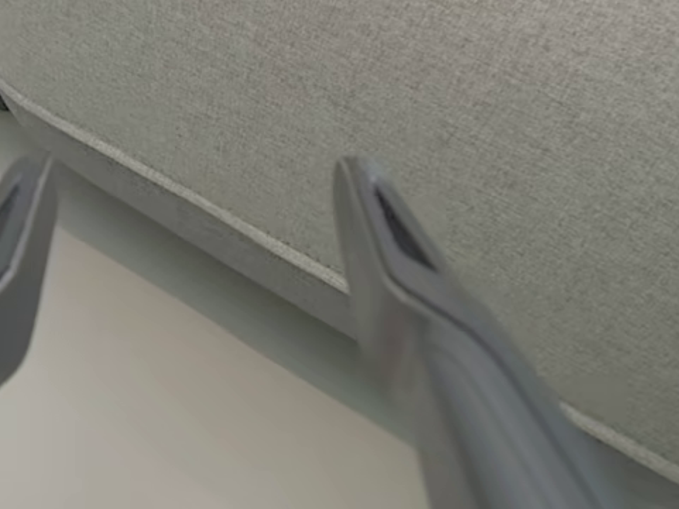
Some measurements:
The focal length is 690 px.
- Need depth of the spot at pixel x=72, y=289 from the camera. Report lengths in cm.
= 45.0
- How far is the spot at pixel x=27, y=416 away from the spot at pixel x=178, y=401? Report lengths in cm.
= 9.1
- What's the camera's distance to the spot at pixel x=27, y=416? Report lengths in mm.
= 394
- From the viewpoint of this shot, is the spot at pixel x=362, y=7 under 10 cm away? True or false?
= false
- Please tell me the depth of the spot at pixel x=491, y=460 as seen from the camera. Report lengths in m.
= 0.075
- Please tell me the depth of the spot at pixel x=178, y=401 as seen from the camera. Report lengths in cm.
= 43.4
